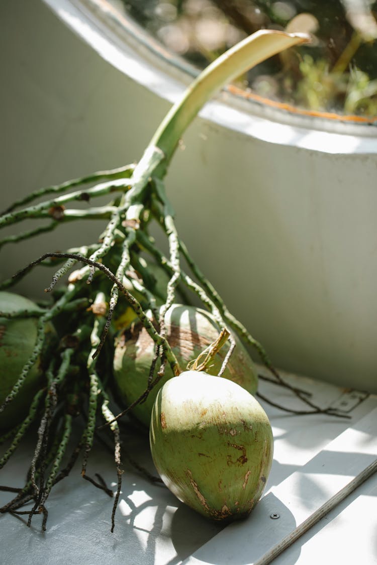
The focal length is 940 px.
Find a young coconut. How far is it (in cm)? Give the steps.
Location: (210, 444)
Edges: (182, 373), (241, 518)
Size in pixels = sqrt((241 - 182)**2 + (518 - 373)**2) = 157 px
Real size ~ 19.2 cm
Distance from the camera = focal length * real size / size in pixels = 940 * 19.2 / 157 = 115.0 cm
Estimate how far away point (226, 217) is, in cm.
163.9
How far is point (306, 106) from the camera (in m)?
1.62
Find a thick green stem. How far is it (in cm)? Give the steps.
Location: (214, 84)
Edges: (135, 170), (279, 31)
Size in pixels = sqrt((279 - 135)**2 + (170 - 31)**2) = 200 px
Real size ~ 33.6 cm
Distance from the camera = focal length * real size / size in pixels = 940 * 33.6 / 200 = 157.9 cm
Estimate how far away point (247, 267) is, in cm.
163.9
